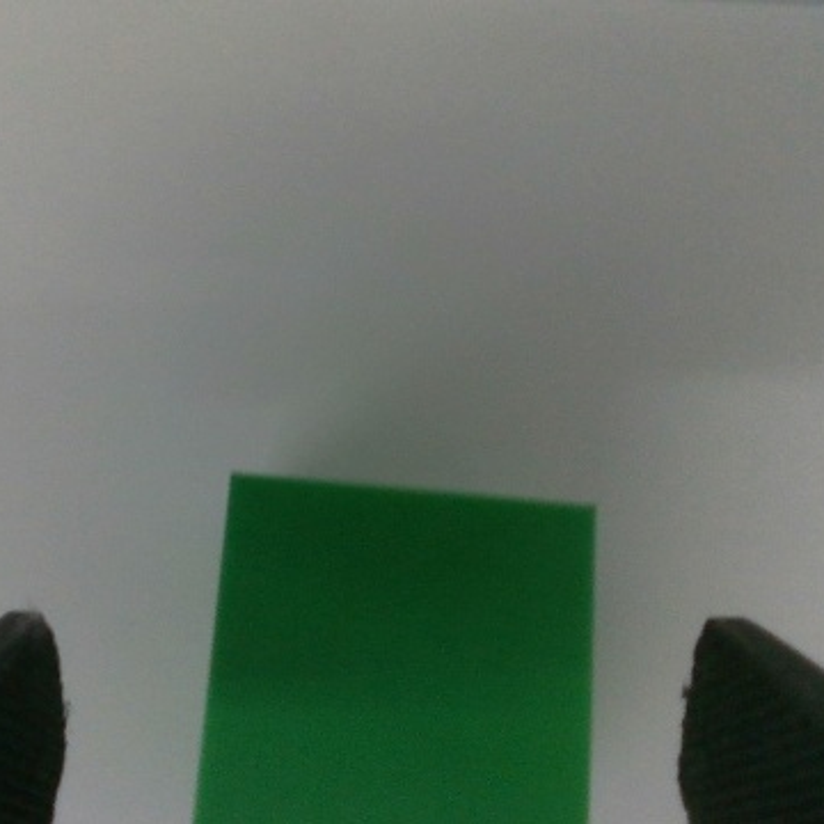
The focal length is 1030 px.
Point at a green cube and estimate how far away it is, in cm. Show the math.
Position in the image: (401, 687)
Opposite edges: (213, 649), (589, 661)
Size in the image = √((589 − 213)² + (661 − 649)²) = 376 px
Actual size ≈ 5.2 cm
Depth = focal length × actual size ÷ size in the image = 1030 × 5.2 ÷ 376 = 14.2 cm
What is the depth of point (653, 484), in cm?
18.6
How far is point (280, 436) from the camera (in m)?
0.187
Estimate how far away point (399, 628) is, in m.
0.138
